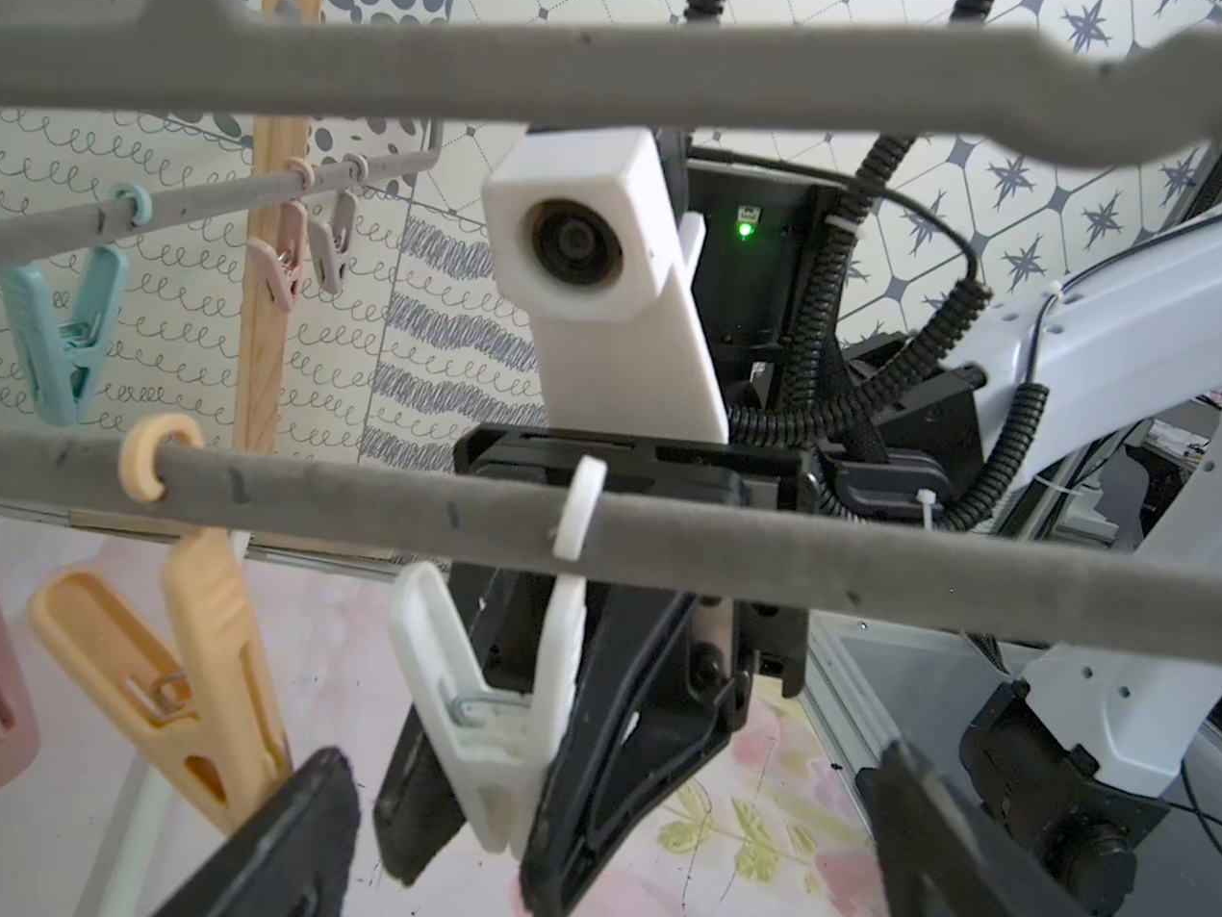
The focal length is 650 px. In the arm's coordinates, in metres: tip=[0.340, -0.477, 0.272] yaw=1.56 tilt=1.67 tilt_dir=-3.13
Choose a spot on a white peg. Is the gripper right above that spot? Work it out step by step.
White peg: pixel (482, 755)
Going straight down, the gripper lands at: (584, 866)
Offset right in the image ≈ -0.019 m
Offset up in the image ≈ 0.012 m
Image right, in the arm's axes = (cos(yaw), sin(yaw)) = (cos(1.56), sin(1.56)) = (0.011, 1.000)
Image up, in the arm's axes = (-sin(yaw), cos(yaw)) = (-1.000, 0.011)
Move = offset right · image right + offset up · image up = -0.019 · (0.011, 1.000) + 0.012 · (-1.000, 0.011) = (-0.012, -0.019) m
Goal = tip + move = (0.340, -0.477) + (-0.012, -0.019) = (0.328, -0.496) m
Length of the move = √((-0.012)² + (-0.019)²) = 0.022 m
Lined up (within 0.02 m)? 0.022 ≥ 0.02, so no
